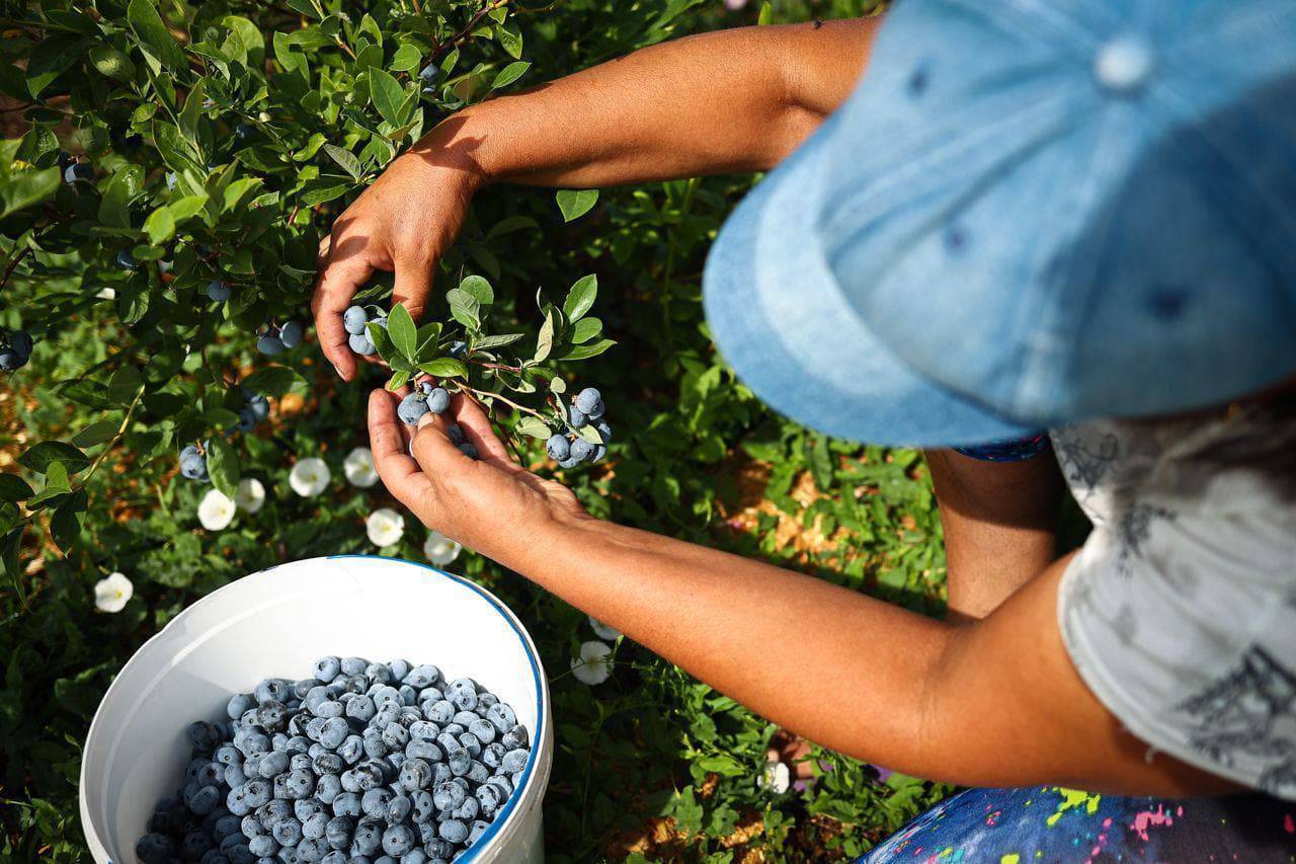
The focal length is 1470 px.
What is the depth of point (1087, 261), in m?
0.575
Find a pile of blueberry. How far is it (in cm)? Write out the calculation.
Pixel: (345, 773)
Opposite edges: (154, 812), (528, 734)
Span in pixels = √((528 - 154)² + (812 - 734)²) = 382 px
Physical span ≈ 23.4 cm
Depth = focal length · physical span / span in pixels = 1470 · 23.4 / 382 = 90.0 cm
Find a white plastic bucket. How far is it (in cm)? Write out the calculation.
Pixel: (291, 649)
Opposite edges: (96, 715), (532, 645)
Span in pixels = √((532 - 96)² + (715 - 645)²) = 442 px
Physical span ≈ 27.7 cm
Depth = focal length · physical span / span in pixels = 1470 · 27.7 / 442 = 92.1 cm
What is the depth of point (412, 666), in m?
0.984
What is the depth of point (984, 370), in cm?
59.8
